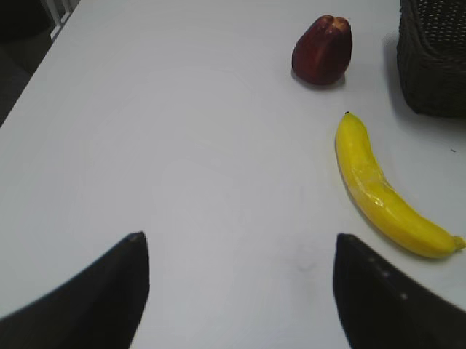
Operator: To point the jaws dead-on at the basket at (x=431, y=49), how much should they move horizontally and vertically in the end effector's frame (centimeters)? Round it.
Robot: Right by 22 centimeters, up by 5 centimeters.
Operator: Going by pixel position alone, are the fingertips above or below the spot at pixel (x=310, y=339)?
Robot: Above.
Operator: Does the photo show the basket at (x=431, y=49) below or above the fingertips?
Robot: Above.
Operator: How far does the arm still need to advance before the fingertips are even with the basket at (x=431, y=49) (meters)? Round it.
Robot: Roughly 0.32 meters.
